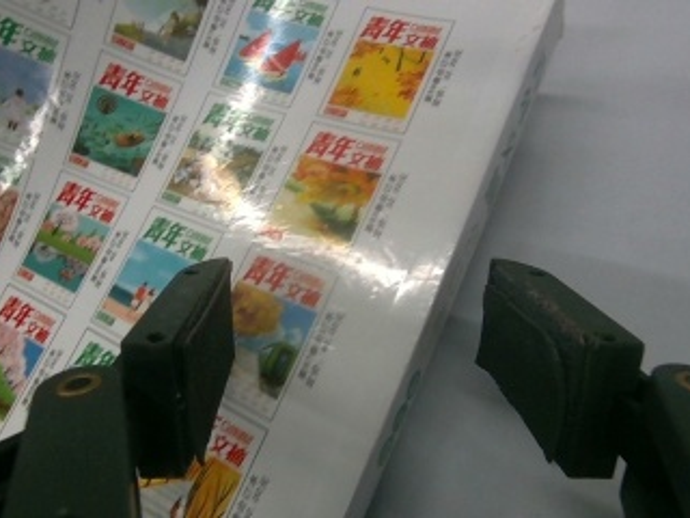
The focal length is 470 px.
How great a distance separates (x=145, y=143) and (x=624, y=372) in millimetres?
134

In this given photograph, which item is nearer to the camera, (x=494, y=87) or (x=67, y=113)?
(x=494, y=87)

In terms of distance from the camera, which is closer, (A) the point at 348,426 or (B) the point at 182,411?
(B) the point at 182,411

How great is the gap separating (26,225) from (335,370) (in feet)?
0.382

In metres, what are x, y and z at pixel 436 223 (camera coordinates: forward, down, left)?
(0.092, -0.007, -0.018)

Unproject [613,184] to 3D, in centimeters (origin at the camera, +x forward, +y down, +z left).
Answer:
(13.0, -2.0, -7.2)

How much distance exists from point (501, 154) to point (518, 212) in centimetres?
2.7

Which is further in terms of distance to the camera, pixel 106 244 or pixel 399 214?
pixel 106 244

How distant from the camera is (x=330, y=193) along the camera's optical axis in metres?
0.121

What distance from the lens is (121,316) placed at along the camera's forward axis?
11.8 centimetres

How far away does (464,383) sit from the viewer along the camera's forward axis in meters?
0.123

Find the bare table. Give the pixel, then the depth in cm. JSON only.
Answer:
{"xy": [632, 186], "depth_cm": 12.8}

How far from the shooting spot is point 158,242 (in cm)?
13.0

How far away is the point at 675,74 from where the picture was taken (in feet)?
0.448

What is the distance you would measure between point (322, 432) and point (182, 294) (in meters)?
0.037

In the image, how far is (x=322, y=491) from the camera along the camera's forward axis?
86mm

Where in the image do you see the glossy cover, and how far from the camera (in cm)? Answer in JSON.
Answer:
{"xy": [184, 139], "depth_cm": 13.7}

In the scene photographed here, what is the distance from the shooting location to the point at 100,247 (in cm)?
13.5

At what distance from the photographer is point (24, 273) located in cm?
13.8
